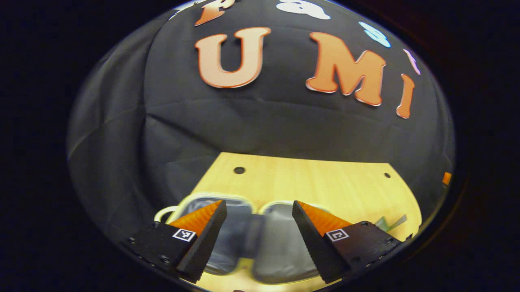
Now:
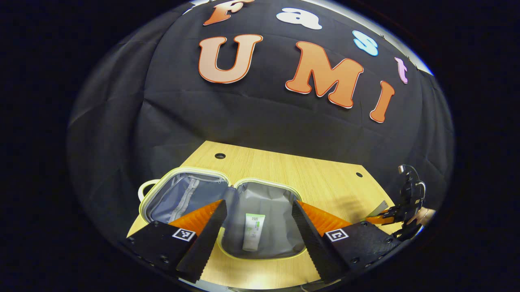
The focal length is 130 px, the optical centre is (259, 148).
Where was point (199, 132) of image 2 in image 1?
[213, 144]
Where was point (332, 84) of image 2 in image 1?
[358, 80]
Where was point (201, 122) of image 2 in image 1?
[215, 133]
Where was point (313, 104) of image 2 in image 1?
[339, 104]
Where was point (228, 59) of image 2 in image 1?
[233, 58]
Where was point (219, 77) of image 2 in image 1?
[227, 81]
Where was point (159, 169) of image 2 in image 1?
[176, 185]
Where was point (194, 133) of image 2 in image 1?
[208, 145]
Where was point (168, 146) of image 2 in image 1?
[183, 161]
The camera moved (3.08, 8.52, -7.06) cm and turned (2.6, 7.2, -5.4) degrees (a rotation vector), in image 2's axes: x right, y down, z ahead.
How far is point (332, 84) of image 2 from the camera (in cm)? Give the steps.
In image 1: (358, 80)
Lens distortion: too large to triangulate
Estimated depth ≈ 46.6 cm
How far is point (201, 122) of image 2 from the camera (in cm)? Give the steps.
In image 1: (215, 133)
Lens distortion: too large to triangulate
Estimated depth ≈ 68.4 cm
